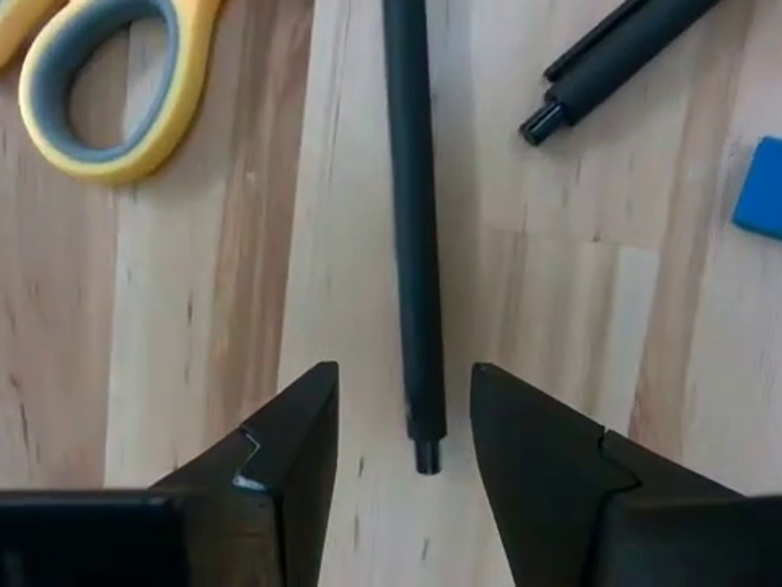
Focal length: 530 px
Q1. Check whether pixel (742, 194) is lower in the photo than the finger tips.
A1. No.

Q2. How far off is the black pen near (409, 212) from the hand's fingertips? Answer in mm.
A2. Around 40 mm, I'd say.

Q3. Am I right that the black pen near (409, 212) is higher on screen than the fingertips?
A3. Yes.

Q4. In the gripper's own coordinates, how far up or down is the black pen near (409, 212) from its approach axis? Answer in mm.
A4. Shift 32 mm up.

